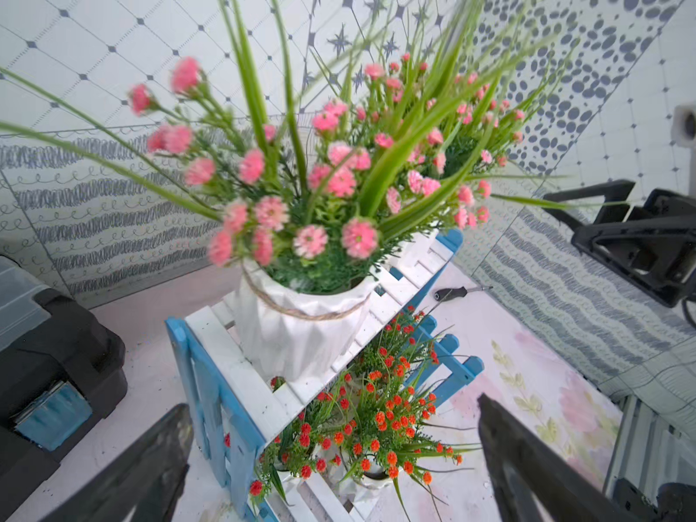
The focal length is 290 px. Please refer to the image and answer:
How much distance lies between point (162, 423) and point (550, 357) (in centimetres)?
77.6

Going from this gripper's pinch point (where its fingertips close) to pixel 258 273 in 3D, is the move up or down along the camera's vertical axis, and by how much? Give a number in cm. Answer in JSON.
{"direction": "up", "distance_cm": 4.2}

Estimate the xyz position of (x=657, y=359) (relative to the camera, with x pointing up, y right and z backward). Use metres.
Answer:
(-0.179, 0.602, -0.597)

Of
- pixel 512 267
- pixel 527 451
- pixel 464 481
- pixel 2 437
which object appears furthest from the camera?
pixel 512 267

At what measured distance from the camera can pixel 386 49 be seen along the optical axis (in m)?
0.590

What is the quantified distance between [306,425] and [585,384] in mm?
653

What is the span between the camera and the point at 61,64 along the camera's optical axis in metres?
0.304

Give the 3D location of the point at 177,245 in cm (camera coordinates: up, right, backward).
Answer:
(2.9, -32.9, -54.8)

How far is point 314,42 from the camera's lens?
1.586 feet

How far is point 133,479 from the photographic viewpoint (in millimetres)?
67

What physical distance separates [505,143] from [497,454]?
0.222 m

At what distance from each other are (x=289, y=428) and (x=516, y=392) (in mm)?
494

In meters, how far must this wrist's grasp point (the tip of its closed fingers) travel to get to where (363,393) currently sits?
0.251

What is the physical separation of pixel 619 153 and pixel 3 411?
887mm

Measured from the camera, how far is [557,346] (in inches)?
28.74

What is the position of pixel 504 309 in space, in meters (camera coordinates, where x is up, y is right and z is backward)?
(-0.110, 0.376, -0.724)

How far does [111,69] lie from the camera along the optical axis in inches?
13.12

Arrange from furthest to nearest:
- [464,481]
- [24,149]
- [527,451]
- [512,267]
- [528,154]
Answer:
1. [512,267]
2. [528,154]
3. [464,481]
4. [24,149]
5. [527,451]

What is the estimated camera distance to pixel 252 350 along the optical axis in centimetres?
19.1

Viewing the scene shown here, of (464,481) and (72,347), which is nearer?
(72,347)

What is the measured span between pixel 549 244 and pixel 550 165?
0.164 m

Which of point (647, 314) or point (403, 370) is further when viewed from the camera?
point (647, 314)

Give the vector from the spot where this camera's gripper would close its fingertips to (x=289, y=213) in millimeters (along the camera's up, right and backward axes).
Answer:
(64, -17, -3)

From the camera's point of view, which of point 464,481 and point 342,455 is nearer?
point 342,455

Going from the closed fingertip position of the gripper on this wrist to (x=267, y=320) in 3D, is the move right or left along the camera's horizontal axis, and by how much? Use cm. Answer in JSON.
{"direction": "left", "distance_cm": 4.2}

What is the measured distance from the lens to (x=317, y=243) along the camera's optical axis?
9.0 centimetres

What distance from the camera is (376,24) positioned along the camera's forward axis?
53.8cm
